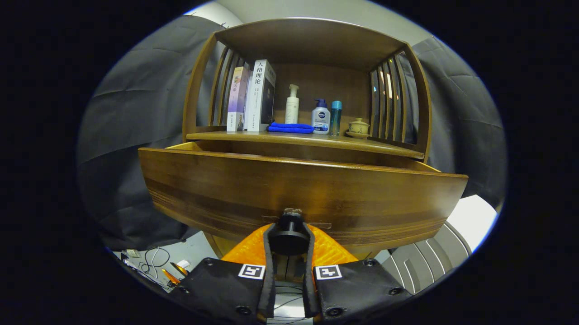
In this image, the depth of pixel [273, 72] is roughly 0.43 m.
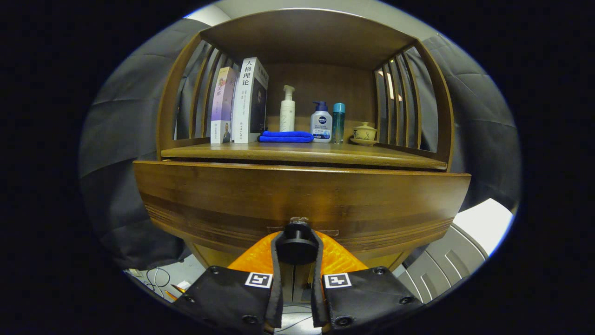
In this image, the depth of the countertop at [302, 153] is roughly 0.20 m.
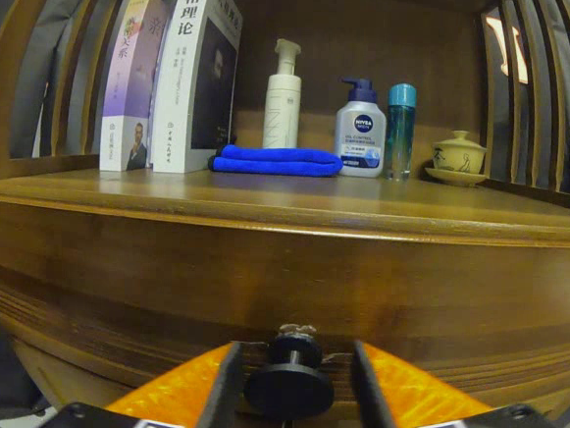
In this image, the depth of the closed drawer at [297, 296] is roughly 0.15 m.
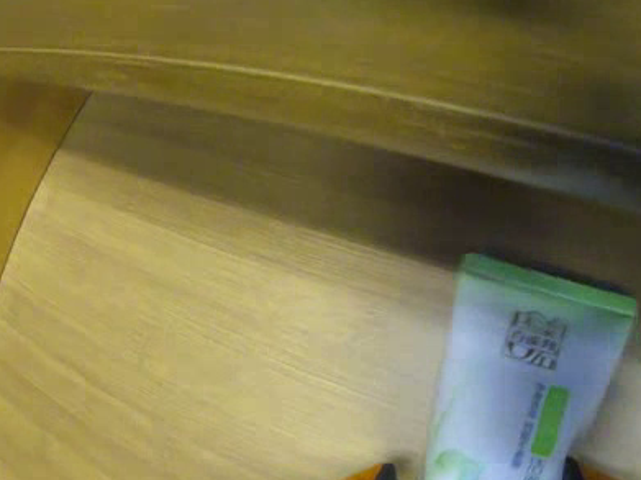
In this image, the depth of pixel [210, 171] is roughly 0.23 m.
